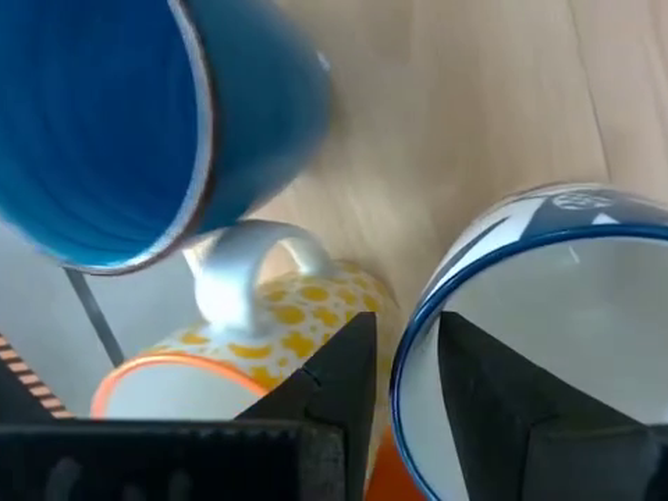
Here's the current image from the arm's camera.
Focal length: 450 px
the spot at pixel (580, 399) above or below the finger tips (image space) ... Below
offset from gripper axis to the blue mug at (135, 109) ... Left: 9.0 cm, up: 5.0 cm
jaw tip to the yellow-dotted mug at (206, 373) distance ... 5.3 cm
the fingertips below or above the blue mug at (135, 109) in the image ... Below
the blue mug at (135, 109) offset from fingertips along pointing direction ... 6.3 cm
